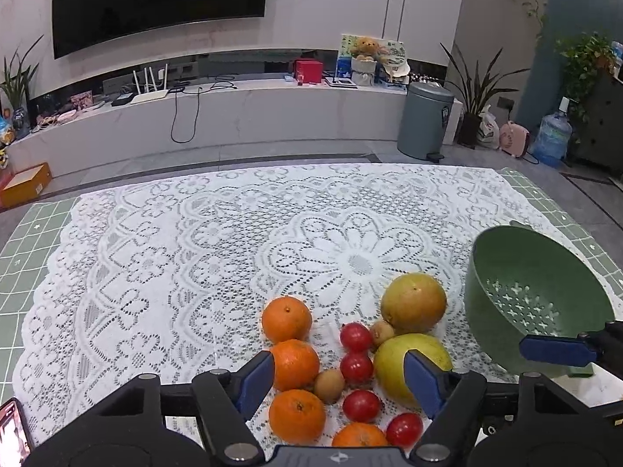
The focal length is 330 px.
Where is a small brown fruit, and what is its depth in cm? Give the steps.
Location: (330, 384)
Edges: (316, 377), (341, 392)
Apparent size = √((341 − 316)² + (392 − 377)²) = 29 px
Actual size ≈ 2.5 cm
Depth = focal length × actual size / apparent size = 330 × 2.5 / 29 = 28.4 cm
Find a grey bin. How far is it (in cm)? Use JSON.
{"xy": [427, 104], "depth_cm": 145.1}
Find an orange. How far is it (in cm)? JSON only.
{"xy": [296, 412], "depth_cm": 23.0}
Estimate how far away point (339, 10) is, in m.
1.36
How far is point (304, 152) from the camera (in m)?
1.57
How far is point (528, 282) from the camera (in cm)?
39.1
